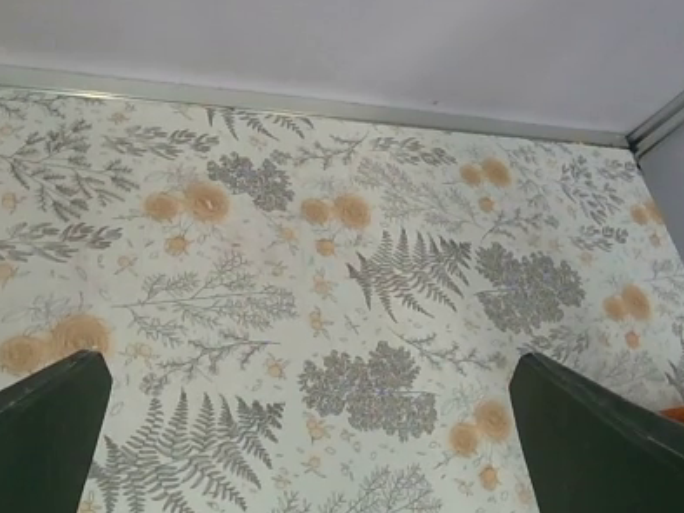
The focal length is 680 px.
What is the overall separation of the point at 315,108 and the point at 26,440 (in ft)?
2.09

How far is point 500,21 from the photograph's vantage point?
69.9 cm

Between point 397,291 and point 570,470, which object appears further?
point 397,291

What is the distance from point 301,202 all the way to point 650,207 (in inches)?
19.89

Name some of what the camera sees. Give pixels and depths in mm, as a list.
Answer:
- floral cloth (312,426): 540 mm

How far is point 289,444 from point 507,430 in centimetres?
21.3

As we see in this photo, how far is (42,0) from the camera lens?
1.773 feet

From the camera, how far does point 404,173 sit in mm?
728

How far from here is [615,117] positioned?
928 millimetres

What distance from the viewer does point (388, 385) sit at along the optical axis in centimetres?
59.0

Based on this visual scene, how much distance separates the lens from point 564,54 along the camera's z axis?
0.77 meters

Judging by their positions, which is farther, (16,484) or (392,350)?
(392,350)

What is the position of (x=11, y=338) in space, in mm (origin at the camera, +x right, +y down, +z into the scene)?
(-236, 59, 473)

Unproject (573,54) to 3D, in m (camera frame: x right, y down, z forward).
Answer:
(0.262, -0.229, 0.779)

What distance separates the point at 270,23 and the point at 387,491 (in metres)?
0.42

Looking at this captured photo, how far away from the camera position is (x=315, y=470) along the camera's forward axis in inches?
20.59

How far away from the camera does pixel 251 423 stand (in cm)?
52.0

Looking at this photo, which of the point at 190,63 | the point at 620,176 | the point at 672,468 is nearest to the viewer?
the point at 672,468
